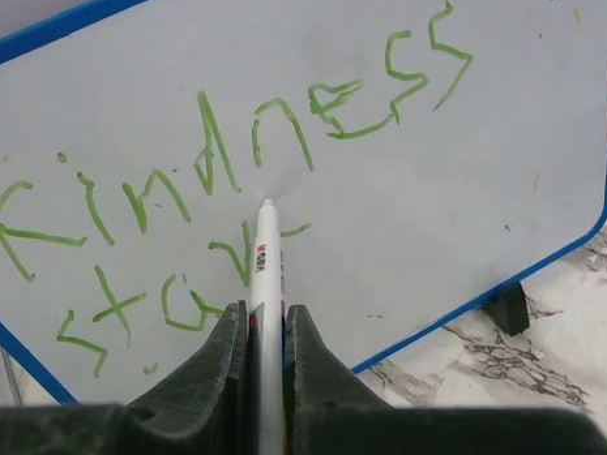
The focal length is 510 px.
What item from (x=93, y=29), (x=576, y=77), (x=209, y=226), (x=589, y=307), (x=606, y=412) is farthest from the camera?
(x=589, y=307)

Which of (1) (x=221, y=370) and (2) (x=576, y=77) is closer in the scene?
(1) (x=221, y=370)

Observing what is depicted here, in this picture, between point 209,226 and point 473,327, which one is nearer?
point 209,226

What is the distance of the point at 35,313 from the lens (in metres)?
0.190

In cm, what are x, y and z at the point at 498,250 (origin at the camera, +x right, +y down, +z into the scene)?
(10.4, 1.3, 27.4)

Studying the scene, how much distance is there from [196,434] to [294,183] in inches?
6.05

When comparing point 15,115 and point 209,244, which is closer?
point 15,115

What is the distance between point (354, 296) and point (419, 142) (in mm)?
79

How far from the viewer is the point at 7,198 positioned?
0.548 ft

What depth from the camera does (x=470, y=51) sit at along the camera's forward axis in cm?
20.9

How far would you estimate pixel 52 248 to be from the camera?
0.593 ft

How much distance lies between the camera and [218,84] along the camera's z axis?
177 mm

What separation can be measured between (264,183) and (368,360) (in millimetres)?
127

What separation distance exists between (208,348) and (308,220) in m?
0.115

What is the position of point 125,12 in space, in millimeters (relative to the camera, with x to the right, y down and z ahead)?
(-54, -65, 156)

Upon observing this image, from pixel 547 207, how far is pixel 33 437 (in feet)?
0.927

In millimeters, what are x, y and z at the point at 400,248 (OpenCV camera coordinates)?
(46, 10, 245)

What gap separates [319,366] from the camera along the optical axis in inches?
3.85

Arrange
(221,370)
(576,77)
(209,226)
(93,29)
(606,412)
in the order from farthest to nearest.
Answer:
(606,412) → (576,77) → (209,226) → (93,29) → (221,370)

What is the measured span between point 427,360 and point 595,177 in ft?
0.444

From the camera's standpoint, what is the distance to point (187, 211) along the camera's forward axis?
195mm

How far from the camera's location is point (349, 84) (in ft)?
0.640

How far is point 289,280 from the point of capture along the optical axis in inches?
9.05
